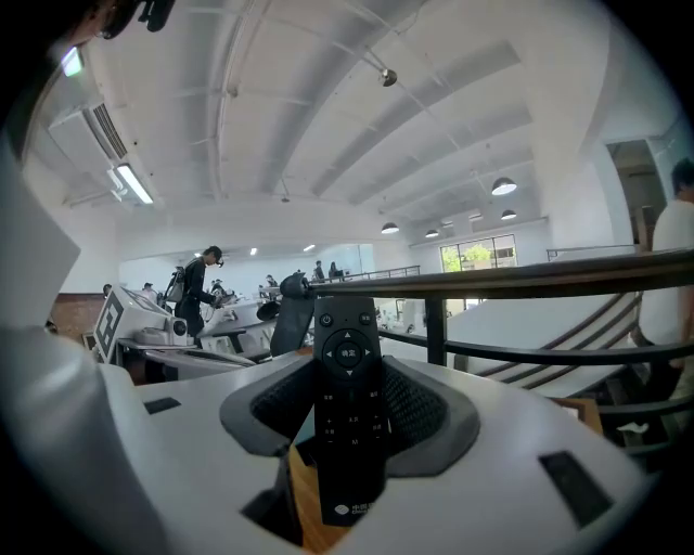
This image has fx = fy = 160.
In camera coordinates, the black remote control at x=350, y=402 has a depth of 8.8 centimeters.
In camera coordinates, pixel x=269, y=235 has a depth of 387.6 centimeters.
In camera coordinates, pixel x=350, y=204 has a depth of 493.5 centimeters.
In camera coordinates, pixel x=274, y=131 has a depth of 210.7 centimeters.
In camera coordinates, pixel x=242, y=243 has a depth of 357.0 centimeters.
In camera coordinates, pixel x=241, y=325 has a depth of 127.9 centimeters.
